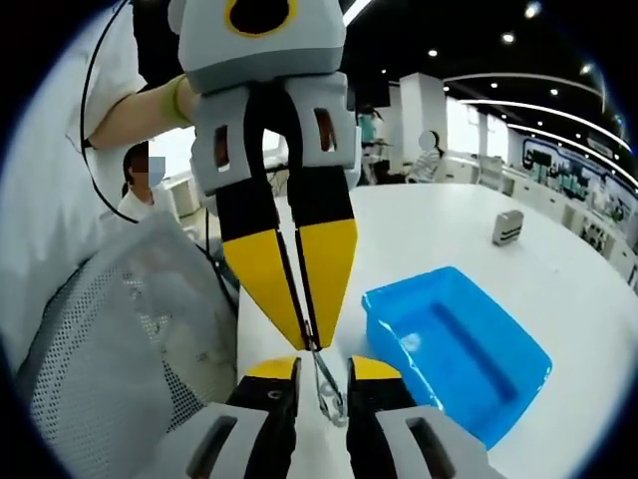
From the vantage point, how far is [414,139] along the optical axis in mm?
3349

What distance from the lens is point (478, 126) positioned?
11.579ft

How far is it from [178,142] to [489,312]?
4635 millimetres

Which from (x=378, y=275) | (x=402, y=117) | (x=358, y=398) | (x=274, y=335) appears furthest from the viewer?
(x=402, y=117)

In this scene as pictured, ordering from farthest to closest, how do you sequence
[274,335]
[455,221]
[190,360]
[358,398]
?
[455,221] → [274,335] → [190,360] → [358,398]

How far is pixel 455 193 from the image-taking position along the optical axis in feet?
2.285

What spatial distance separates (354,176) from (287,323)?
6.2cm

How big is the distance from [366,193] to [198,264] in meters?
0.591

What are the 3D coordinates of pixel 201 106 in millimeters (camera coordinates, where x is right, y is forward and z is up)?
(-55, 67, 68)

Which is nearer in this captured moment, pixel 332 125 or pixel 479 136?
pixel 332 125

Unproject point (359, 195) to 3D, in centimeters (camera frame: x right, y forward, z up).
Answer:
(12.4, 66.5, 19.7)

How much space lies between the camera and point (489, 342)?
0.145 metres

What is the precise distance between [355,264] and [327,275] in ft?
0.839

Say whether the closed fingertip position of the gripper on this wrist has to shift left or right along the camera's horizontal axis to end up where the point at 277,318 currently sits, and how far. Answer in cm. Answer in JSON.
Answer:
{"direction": "left", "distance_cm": 2.0}

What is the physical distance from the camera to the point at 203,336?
0.189 m

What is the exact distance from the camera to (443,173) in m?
3.089

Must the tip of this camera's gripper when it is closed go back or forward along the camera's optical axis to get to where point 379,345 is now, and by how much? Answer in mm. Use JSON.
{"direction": "forward", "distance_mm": 48}

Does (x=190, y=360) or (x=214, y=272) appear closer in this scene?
(x=190, y=360)

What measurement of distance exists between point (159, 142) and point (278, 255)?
478.8 centimetres

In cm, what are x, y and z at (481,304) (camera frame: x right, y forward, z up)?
(16.0, 16.1, -4.9)

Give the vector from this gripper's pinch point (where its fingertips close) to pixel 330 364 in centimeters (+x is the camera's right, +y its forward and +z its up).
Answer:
(0.4, 5.4, -4.1)

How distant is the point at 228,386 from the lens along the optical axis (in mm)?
172

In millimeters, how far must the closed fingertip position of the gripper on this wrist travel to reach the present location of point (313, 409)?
68

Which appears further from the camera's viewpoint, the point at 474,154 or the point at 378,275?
the point at 474,154

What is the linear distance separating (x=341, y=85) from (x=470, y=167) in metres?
3.294

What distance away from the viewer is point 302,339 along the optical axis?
7.3 centimetres

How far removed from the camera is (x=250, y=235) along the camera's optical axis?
69mm
